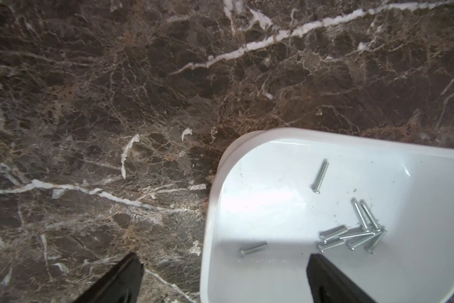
For the TCP to aim directly at the screw at (326, 163), the required in-plane correction is 4.1 inches right and 0.0 inches up.
From the viewpoint of this photo, the screw at (326, 163) is 7.3 inches away.
